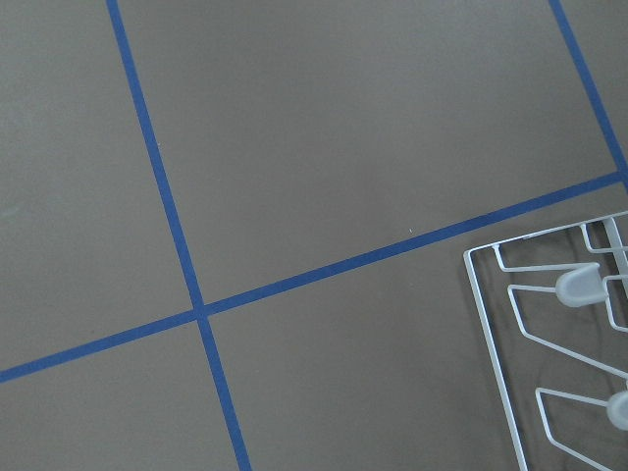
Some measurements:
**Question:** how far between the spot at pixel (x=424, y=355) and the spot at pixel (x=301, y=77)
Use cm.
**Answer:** 28.3 centimeters.

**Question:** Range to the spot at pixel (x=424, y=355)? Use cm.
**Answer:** 40.5 centimeters.

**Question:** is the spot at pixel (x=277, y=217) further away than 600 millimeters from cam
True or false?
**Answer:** False.

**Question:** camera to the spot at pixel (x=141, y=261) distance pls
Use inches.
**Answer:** 16.7 inches.

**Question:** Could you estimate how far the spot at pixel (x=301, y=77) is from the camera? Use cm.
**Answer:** 43.7 centimeters.

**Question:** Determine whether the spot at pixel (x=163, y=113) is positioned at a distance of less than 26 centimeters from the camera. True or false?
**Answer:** False.

